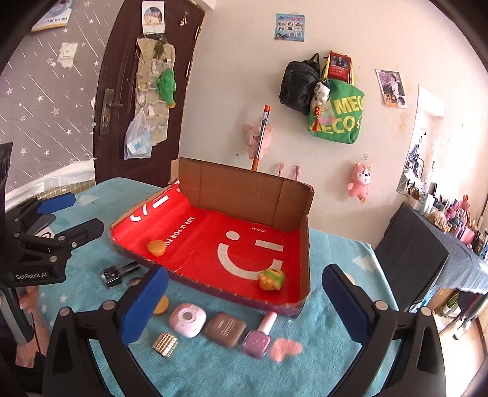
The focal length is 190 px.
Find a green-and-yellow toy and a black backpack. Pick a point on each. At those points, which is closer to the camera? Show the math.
Green-and-yellow toy: pixel (271, 279), depth ≈ 28.8 cm
Black backpack: pixel (300, 78), depth ≈ 78.4 cm
Comparison: 28.8 < 78.4
Closer to the camera: green-and-yellow toy
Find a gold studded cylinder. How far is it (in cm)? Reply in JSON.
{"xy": [166, 342], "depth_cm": 17.5}
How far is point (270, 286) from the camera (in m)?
0.28
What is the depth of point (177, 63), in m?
0.98
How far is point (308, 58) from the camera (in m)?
0.88
